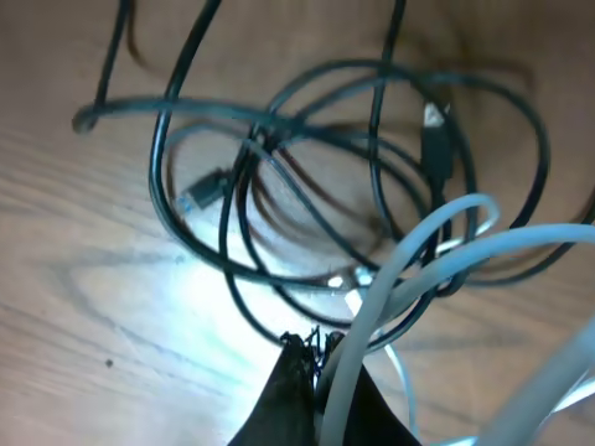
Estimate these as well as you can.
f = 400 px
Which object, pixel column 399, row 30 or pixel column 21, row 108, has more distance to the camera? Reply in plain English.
Of the two, pixel column 399, row 30 and pixel column 21, row 108, the farther is pixel column 21, row 108.

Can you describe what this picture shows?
A view from above of dark, tangled cables with small connectors on a wooden surface, with pale tubing and a black gripper in the foreground.

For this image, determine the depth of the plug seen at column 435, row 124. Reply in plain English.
The camera is separated from the plug seen at column 435, row 124 by 21.5 centimetres.

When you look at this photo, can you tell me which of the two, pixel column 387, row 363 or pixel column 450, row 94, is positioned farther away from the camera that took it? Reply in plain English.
Comparing pixel column 450, row 94 and pixel column 387, row 363, the more distant object is pixel column 387, row 363.

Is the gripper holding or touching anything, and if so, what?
It can't be told for sure, as the gripper's tip is over the cables but no clear grasp is visible.

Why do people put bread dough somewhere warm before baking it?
Warmth helps the yeast make gas, so the dough rises.

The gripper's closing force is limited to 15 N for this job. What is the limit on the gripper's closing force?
15 N

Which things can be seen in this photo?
Dark cables, small connectors, a thin white cable, pale tubes, a black gripper and a wooden surface.

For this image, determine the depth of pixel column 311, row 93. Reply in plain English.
The depth of pixel column 311, row 93 is 21.9 centimetres.

